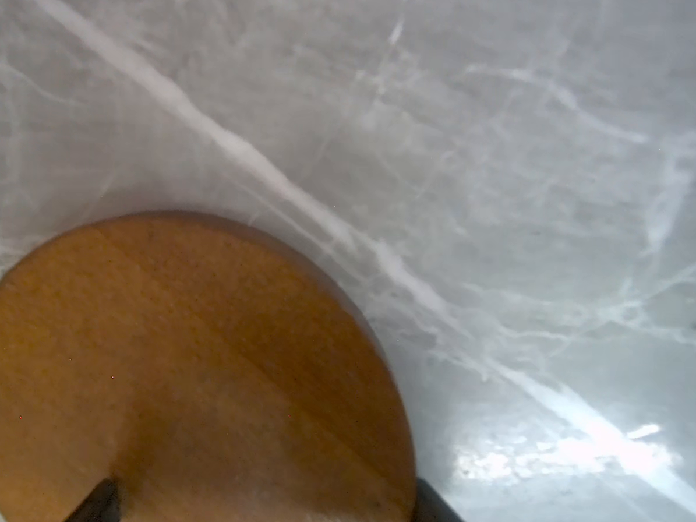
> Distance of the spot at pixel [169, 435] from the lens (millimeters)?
79
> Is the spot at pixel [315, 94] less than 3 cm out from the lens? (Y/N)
N
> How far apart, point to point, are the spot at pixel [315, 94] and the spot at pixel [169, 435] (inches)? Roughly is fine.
3
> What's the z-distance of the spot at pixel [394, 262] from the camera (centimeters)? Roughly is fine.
9
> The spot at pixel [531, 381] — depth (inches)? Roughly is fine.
4
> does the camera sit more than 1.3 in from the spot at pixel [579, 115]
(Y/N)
Y
